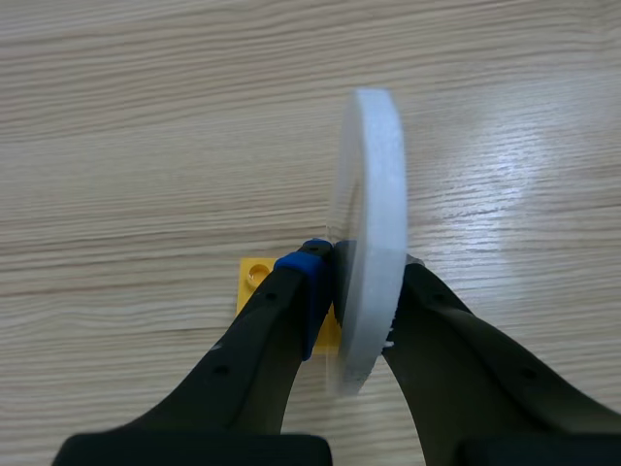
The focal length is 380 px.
<question>Tell me the distance from the viewpoint to the spot at pixel <567, 141>.
1: 0.120m
2: 0.169m</question>
<answer>2</answer>
<question>depth from camera for the spot at pixel <255, 64>
1: 0.381m
2: 0.209m</question>
<answer>2</answer>
<question>Who's closer to the camera, the spot at pixel <49, 375> or the spot at pixel <102, 208>?
1: the spot at pixel <49, 375>
2: the spot at pixel <102, 208></question>
<answer>1</answer>
<question>Say which is nearer to the lens: the spot at pixel <241, 105> or the spot at pixel <392, 425>.
1: the spot at pixel <392, 425>
2: the spot at pixel <241, 105></question>
<answer>1</answer>
<question>Give me the range from the camera to the spot at pixel <316, 398>.
1: 0.148m
2: 0.077m</question>
<answer>1</answer>
<question>How far off is the spot at pixel <241, 105> from the spot at pixel <102, 208>?
1: 0.089m
2: 0.147m
3: 0.243m</question>
<answer>1</answer>
